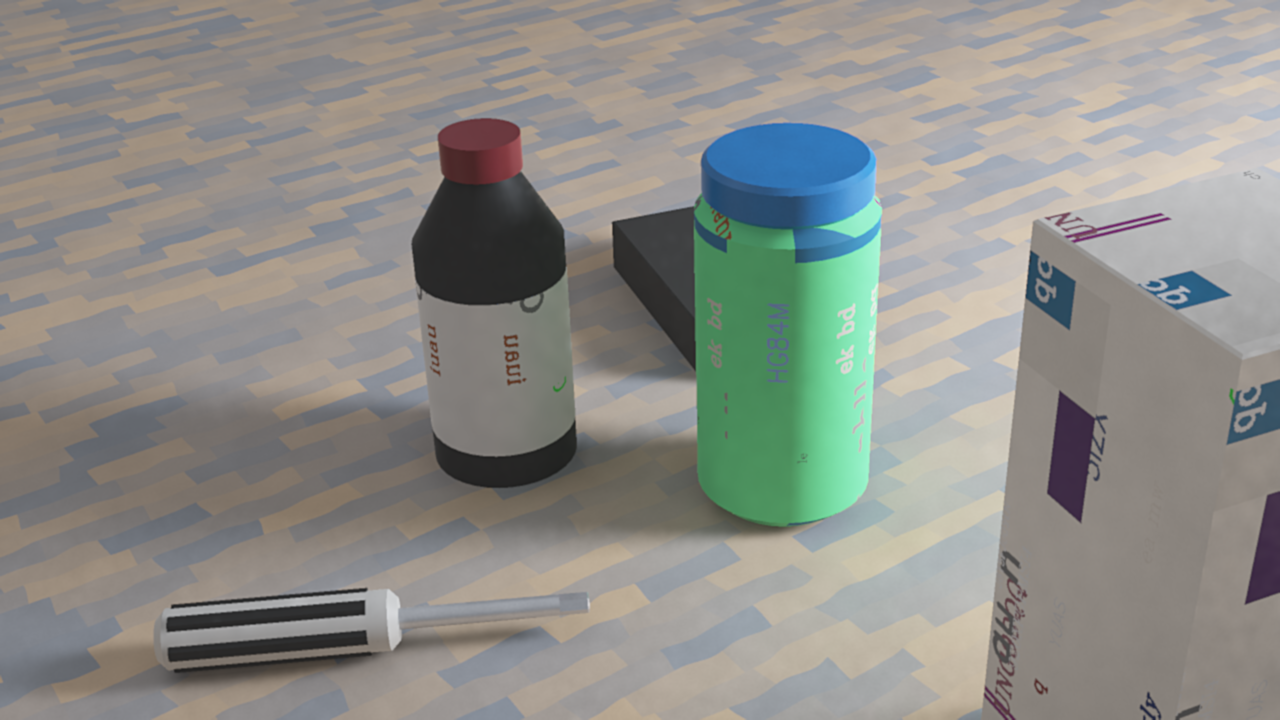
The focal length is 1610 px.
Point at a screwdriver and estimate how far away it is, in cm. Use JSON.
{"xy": [320, 625], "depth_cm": 52.8}
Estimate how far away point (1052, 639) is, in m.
0.440
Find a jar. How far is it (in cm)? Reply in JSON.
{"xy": [785, 320], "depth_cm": 54.5}
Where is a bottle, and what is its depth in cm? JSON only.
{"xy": [494, 314], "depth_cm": 58.4}
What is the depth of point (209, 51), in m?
1.067
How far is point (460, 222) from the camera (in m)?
0.576
